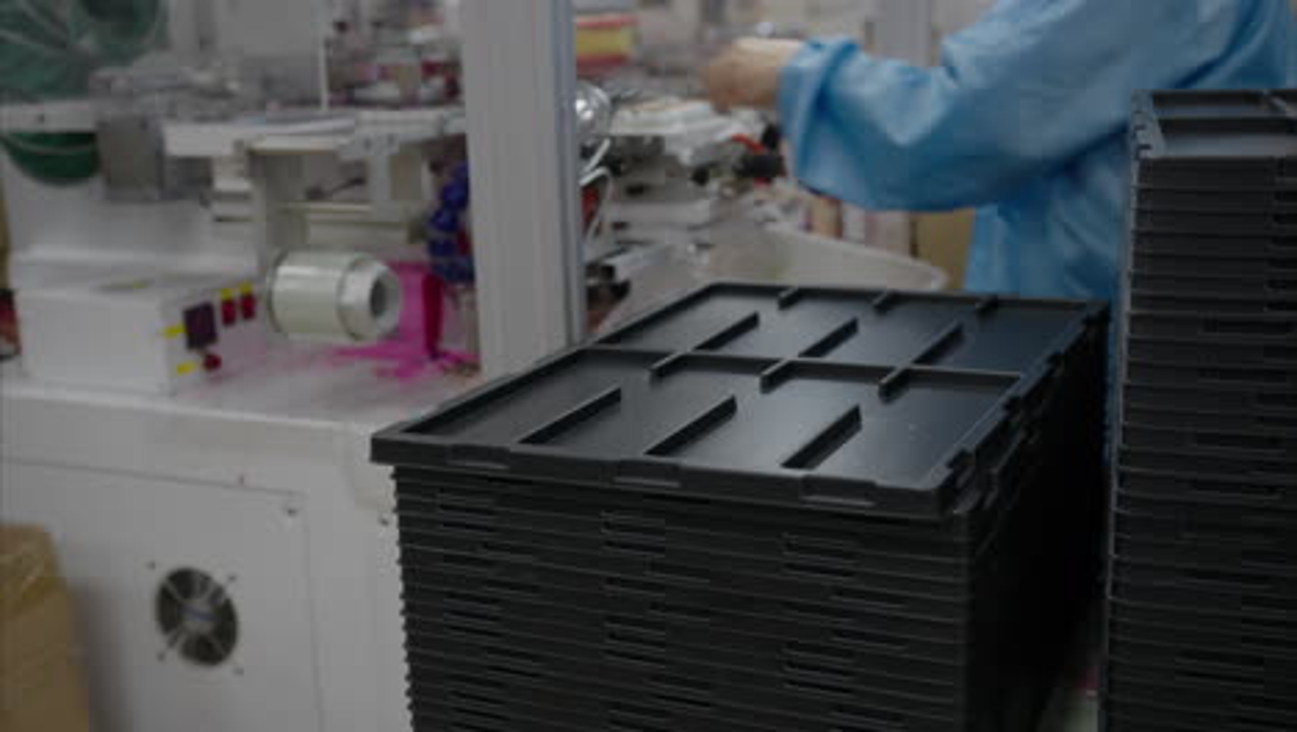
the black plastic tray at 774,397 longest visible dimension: 0.48 m
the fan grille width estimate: 0.10 m
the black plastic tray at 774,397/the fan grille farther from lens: the fan grille
